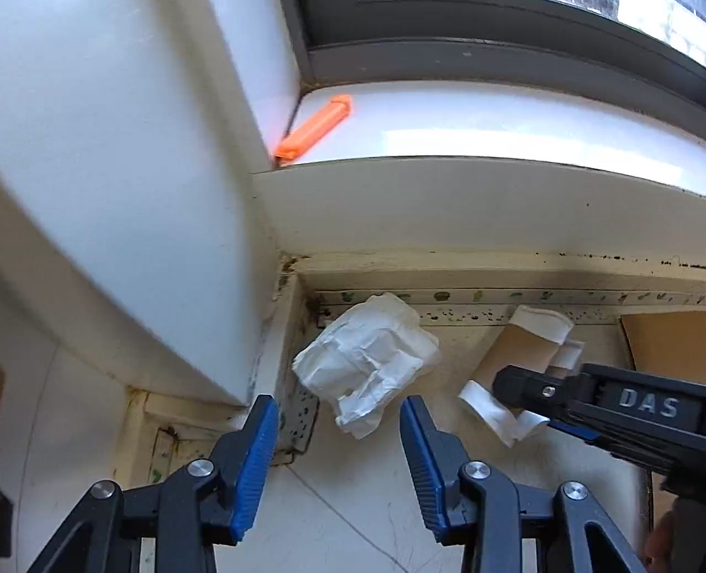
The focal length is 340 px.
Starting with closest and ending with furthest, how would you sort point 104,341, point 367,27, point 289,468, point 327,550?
point 104,341, point 327,550, point 289,468, point 367,27

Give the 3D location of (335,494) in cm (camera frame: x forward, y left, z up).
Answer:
(17.7, 0.9, -12.4)

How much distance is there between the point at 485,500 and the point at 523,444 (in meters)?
0.144

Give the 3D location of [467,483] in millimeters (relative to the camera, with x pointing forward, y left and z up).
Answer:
(72, -30, -49)

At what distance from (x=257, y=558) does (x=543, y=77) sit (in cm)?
40.0

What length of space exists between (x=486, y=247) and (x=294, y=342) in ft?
0.460

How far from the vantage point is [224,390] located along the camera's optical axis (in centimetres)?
16.2

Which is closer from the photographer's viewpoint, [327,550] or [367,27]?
[327,550]

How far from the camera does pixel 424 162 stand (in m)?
0.167

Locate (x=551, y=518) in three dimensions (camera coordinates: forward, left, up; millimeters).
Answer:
(59, -51, -56)

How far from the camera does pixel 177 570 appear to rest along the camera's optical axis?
0.118 ft

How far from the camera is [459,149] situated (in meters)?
0.166

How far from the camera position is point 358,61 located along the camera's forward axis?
217 millimetres

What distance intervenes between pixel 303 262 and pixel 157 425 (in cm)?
14.7

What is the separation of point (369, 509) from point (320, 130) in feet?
0.730

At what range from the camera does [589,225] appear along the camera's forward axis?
180 millimetres

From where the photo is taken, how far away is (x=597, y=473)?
6.03 inches

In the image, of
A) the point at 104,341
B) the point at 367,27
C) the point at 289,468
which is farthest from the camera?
the point at 367,27

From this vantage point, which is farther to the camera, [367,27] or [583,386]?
[367,27]

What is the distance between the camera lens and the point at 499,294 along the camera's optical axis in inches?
8.96

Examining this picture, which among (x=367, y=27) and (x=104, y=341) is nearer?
(x=104, y=341)

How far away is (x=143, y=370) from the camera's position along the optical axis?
14.6 centimetres

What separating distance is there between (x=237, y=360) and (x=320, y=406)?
0.068 m
